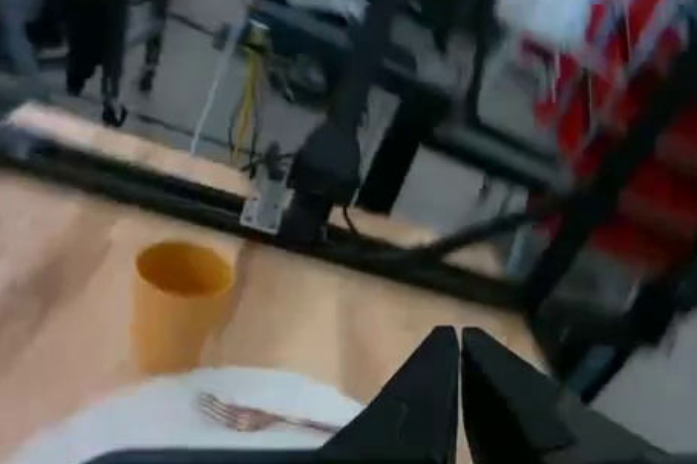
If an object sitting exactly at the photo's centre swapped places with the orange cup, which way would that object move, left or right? left
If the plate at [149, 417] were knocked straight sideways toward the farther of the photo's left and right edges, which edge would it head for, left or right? right
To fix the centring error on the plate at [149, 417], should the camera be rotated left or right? left
